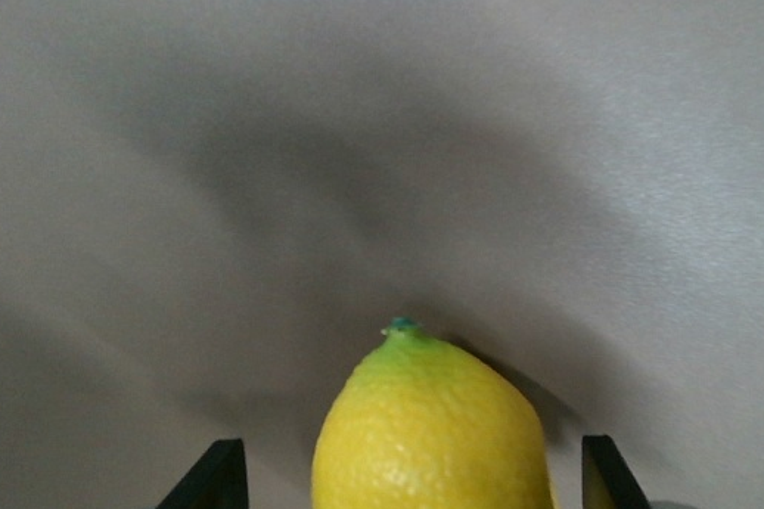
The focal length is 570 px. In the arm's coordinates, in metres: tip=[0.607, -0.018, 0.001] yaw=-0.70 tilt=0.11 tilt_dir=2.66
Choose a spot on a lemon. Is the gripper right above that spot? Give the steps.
Lemon: at (428, 471)
Going straight down, the gripper lands at: (415, 444)
Gap right in the image ≈ 0.010 m
Gap up in the image ≈ 0.016 m (measured parallel to the ground, though from here the point appears below the landing spot)
Image right, in the arm's axes = (cos(yaw), sin(yaw)) = (cos(-0.70), sin(-0.70)) = (0.765, -0.644)
Image up, in the arm's axes = (-sin(yaw), cos(yaw)) = (0.644, 0.765)
Move = gap right * image right + gap up * image up = 0.010 * (0.765, -0.644) + 0.016 * (0.644, 0.765) = (0.018, 0.006) m
Goal = tip + move = (0.607, -0.018) + (0.018, 0.006) = (0.625, -0.012) m
Length of the move = sqrt(0.018^2 + 0.006^2) = 0.019 m
Lined up (within 0.02 m)? 0.019 < 0.02, so yes
